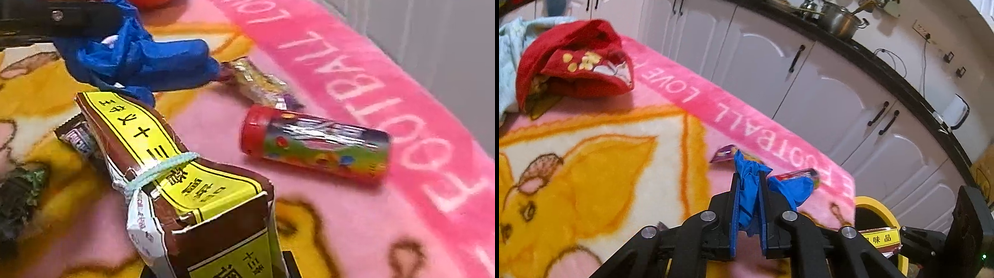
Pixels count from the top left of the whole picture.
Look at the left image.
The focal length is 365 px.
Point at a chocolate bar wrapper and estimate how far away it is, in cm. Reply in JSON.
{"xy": [76, 139], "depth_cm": 24.7}
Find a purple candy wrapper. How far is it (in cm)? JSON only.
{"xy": [260, 82], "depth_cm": 25.7}
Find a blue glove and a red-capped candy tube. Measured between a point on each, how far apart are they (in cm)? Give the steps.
Blue glove: at (153, 61), depth ≈ 16.4 cm
Red-capped candy tube: at (319, 144), depth ≈ 20.6 cm
Offset in the image plane ≈ 9.6 cm
Depth offset = 20.6 - 16.4 = 4.2 cm
Total distance = sqrt(offset in the image plane^2 + depth offset^2) = sqrt(9.6^2 + 4.2^2) = 10.5 cm
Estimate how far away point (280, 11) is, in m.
0.398
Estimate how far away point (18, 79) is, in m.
0.351
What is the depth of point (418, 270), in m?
0.168
